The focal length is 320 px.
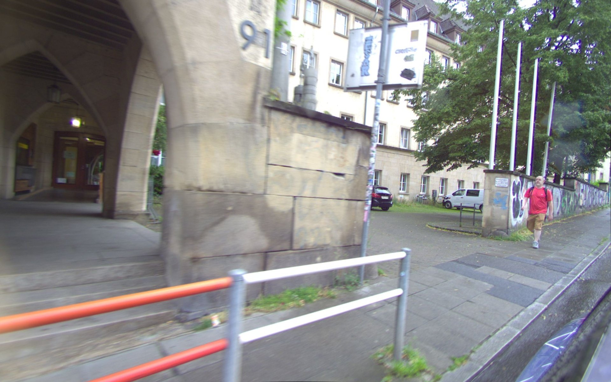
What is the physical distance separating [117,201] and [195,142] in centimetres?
467

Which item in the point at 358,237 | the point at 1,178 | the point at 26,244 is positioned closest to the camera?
the point at 26,244

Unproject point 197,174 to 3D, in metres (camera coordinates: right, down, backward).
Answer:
(-0.99, -0.12, -3.00)

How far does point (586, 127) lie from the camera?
47.2ft

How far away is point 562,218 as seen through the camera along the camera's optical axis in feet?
42.6

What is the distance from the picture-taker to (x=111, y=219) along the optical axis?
6288mm

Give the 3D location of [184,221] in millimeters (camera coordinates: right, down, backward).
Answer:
(-1133, 319, -3060)

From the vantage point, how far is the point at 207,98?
9.88 feet

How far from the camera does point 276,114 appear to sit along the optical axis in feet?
11.5

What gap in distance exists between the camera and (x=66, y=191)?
39.8 feet

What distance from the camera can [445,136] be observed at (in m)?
18.6

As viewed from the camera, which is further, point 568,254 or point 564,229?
point 564,229

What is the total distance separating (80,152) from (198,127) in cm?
1486

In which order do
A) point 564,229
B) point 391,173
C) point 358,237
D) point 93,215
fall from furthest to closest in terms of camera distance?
point 391,173 → point 564,229 → point 358,237 → point 93,215

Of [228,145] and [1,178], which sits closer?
[228,145]

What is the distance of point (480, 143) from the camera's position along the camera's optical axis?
51.8 ft

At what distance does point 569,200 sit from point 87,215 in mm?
17815

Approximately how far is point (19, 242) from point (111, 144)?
3.49 metres

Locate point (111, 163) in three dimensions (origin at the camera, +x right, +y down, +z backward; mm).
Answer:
(-4119, -507, -6841)

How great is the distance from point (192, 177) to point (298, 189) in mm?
1275

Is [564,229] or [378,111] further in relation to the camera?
[564,229]

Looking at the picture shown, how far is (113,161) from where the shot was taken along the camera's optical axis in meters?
6.88

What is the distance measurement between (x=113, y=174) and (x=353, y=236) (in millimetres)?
5826
